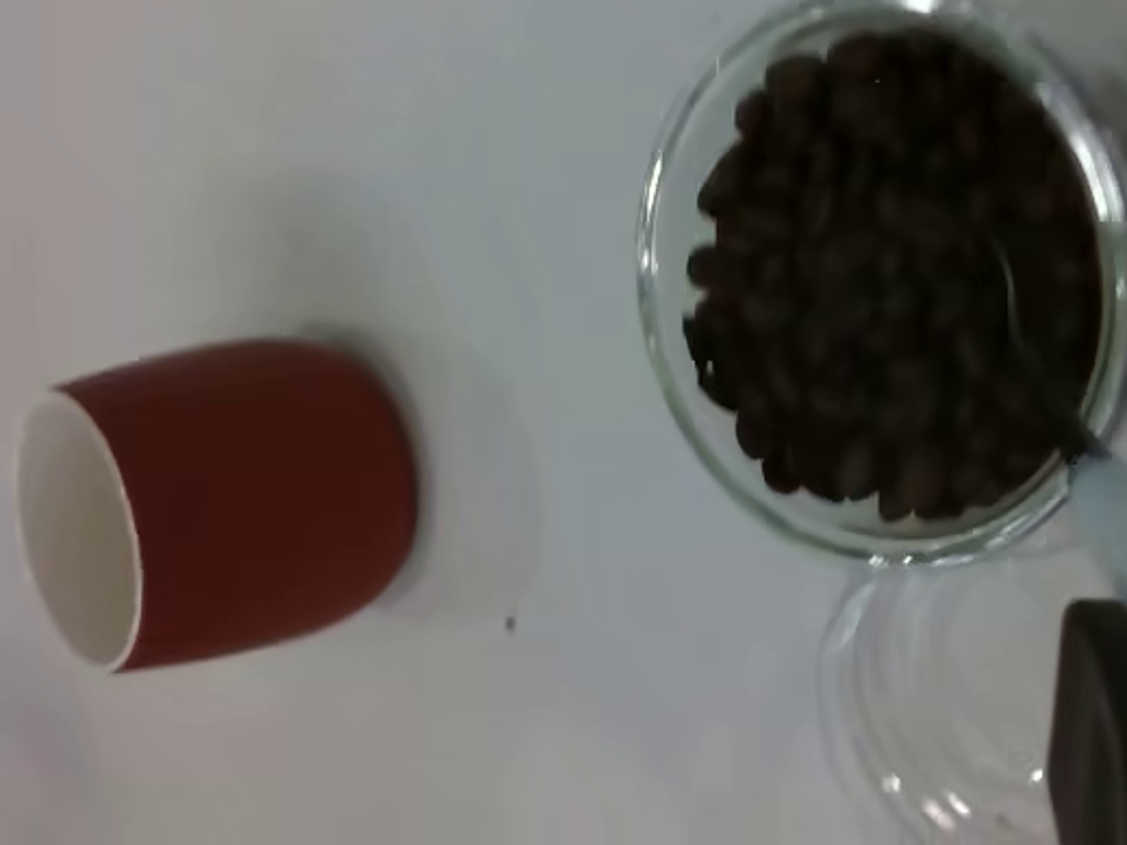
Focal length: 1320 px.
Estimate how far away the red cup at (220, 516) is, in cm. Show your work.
Real size: about 8.5 cm
Edge pixels: (188, 353), (247, 647)
Size in the image = sqrt((247 - 188)^2 + (647 - 353)^2) = 300 px
Depth = focal length * real size / size in the image = 1320 * 8.5 / 300 = 37.4 cm
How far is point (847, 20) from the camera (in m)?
0.21
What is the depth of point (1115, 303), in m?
0.19
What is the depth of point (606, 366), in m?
0.34
